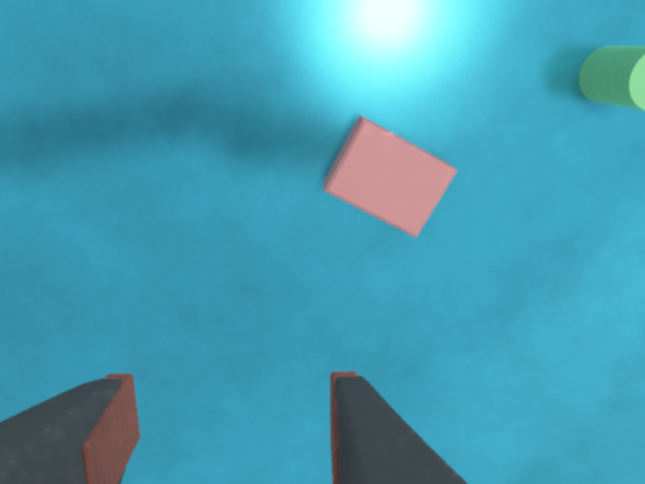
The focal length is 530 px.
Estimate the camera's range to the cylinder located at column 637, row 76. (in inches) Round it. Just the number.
8
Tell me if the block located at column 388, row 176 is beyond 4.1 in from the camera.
yes
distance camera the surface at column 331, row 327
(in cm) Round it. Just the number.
27
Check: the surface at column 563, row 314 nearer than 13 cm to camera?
no
